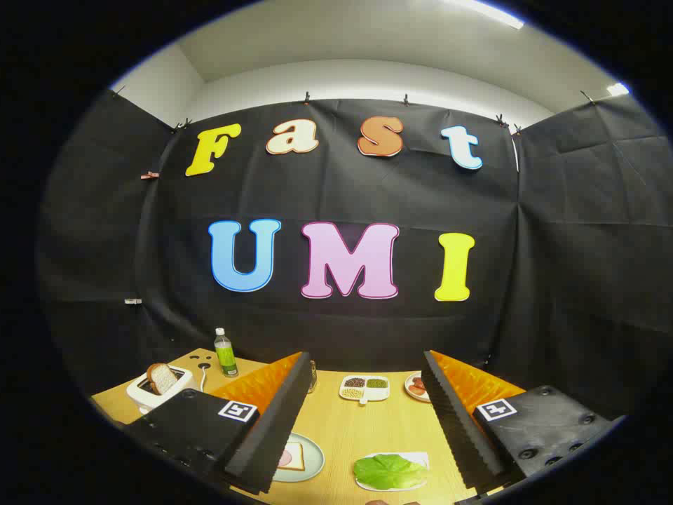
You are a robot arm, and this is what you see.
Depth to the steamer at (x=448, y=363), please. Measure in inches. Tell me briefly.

I don't see any steamer in this image.

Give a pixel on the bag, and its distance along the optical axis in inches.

The camera can't see the bag from here.

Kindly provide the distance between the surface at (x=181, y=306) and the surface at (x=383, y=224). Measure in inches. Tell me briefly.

I get 40.3 in.

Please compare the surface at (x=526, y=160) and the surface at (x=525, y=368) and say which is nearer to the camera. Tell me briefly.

That would be the surface at (x=525, y=368).

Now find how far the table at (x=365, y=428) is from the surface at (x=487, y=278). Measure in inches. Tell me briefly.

31.7 in

